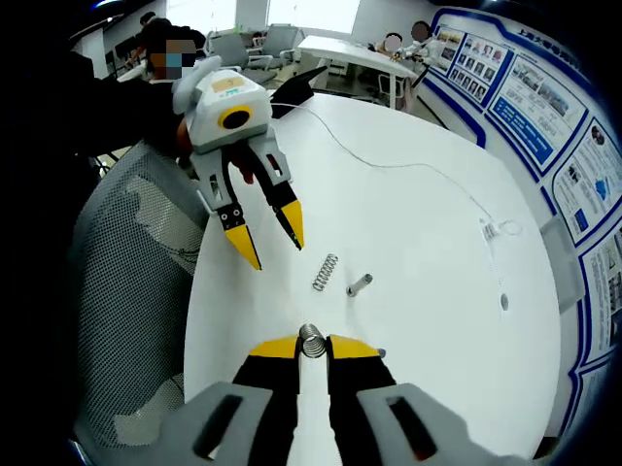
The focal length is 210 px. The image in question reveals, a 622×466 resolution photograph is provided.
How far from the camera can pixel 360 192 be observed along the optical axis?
358 mm

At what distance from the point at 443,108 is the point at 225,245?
12.230 ft

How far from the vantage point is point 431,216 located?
1.188 ft

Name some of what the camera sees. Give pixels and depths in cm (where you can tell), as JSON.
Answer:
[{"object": "mesh chair", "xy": [127, 292]}, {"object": "spring", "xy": [311, 340], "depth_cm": 11.4}]

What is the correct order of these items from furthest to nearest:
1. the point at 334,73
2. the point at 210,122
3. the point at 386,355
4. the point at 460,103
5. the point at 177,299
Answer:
1. the point at 334,73
2. the point at 460,103
3. the point at 177,299
4. the point at 386,355
5. the point at 210,122

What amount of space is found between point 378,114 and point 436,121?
305.4 cm

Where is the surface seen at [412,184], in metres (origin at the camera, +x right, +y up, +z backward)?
(0.210, 0.119, -0.396)

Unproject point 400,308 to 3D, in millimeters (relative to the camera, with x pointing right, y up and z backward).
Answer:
(123, -98, -266)

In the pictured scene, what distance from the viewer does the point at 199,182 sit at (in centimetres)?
16.2

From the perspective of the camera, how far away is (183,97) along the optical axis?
0.346 ft

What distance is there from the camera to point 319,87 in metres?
2.130

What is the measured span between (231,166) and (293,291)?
10.25 inches

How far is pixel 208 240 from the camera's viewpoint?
27.3 centimetres

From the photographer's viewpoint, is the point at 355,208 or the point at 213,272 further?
the point at 355,208

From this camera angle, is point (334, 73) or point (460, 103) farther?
point (334, 73)

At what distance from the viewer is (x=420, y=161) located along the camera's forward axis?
0.450 metres

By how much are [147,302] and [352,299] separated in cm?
27.9

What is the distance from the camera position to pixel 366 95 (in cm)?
201.5
